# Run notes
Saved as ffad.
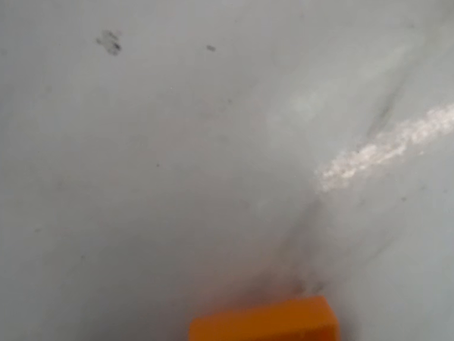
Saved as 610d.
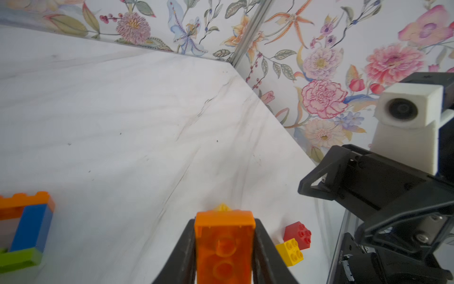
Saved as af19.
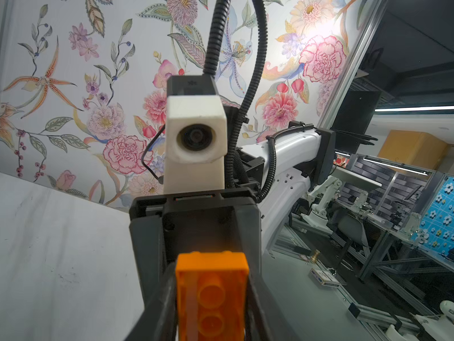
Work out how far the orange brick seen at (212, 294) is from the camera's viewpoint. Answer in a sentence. The orange brick seen at (212, 294) appears at a camera distance of 7.6 centimeters.
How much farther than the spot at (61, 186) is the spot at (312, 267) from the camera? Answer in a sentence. The depth of the spot at (312, 267) minus the depth of the spot at (61, 186) comes out to 21.0 centimeters.
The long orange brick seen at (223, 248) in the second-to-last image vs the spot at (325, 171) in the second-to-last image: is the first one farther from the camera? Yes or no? no
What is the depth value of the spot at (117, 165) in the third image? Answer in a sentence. The distance from the camera to the spot at (117, 165) in the third image is 62.8 centimeters.
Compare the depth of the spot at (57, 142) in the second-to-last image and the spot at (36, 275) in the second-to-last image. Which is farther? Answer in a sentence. Of the pair the spot at (57, 142) in the second-to-last image and the spot at (36, 275) in the second-to-last image, the one farther out is the spot at (57, 142) in the second-to-last image.
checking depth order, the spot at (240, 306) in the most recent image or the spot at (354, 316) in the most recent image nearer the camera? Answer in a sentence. Between the spot at (240, 306) in the most recent image and the spot at (354, 316) in the most recent image, the lens is nearest to the spot at (240, 306) in the most recent image.
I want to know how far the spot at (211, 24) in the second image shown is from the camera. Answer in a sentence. From where the picture was taken, the spot at (211, 24) in the second image shown is about 60.3 centimeters away.
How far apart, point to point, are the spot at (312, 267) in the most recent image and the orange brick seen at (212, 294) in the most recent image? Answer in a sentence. The straight-line distance between the spot at (312, 267) in the most recent image and the orange brick seen at (212, 294) in the most recent image is 88.2 centimeters.
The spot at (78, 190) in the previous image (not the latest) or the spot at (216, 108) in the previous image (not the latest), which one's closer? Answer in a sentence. When the spot at (216, 108) in the previous image (not the latest) and the spot at (78, 190) in the previous image (not the latest) are compared by distance to the camera, the closer is the spot at (78, 190) in the previous image (not the latest).
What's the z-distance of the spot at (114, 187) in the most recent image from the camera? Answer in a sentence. The camera sees the spot at (114, 187) in the most recent image at a depth of 64.2 centimeters.
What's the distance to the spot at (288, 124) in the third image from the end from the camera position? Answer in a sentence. In camera coordinates, the spot at (288, 124) in the third image from the end has a depth of 8.6 centimeters.
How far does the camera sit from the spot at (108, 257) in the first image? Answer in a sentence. The spot at (108, 257) in the first image lies at roughly 9.1 centimeters from the camera.
